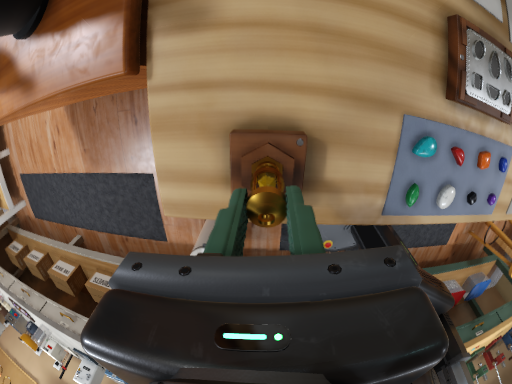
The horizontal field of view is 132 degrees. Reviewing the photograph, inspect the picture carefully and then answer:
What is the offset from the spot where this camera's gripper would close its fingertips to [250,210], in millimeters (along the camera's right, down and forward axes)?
(-12, 7, -17)

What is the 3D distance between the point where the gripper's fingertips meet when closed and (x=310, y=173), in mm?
87

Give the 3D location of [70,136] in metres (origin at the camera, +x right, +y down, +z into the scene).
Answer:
(-1.254, -0.375, 1.107)

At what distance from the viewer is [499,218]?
0.24m

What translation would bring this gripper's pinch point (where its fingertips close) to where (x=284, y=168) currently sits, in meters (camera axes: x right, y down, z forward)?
(0.018, -0.027, 0.039)

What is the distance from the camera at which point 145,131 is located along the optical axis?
1084mm

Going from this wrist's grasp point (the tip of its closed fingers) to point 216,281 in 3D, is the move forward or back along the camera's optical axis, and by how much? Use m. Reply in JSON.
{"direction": "back", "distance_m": 0.097}

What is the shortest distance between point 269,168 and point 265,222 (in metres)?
0.06

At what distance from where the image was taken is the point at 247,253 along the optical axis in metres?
1.41

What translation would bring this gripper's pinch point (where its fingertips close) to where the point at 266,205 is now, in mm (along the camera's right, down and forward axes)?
(-2, 3, -23)

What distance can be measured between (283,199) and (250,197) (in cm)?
2.2

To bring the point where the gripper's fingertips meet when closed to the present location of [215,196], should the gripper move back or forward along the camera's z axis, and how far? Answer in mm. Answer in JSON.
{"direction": "forward", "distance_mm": 87}

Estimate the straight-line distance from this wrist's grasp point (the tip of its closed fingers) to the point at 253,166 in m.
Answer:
0.05

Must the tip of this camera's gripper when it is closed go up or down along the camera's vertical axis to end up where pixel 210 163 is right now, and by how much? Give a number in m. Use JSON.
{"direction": "up", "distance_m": 0.036}

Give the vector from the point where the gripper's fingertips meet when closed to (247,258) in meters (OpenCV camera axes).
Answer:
(-0.011, 0.018, -0.088)

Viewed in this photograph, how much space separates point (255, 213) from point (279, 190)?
0.02m

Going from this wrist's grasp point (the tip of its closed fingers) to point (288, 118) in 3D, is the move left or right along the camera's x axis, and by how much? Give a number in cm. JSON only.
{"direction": "right", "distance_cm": 2.3}

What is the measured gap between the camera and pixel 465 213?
0.23 m

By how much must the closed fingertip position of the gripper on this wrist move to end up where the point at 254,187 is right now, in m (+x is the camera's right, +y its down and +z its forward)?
(-0.009, -0.008, -0.006)

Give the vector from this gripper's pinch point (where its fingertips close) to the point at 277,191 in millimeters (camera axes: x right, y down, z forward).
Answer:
(6, -5, -17)
